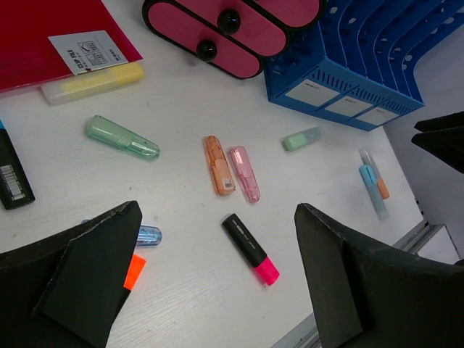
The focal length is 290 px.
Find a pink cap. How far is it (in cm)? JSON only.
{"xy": [266, 271], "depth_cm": 37.4}
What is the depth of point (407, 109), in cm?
58.5
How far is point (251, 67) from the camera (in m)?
0.446
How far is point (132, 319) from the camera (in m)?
0.286
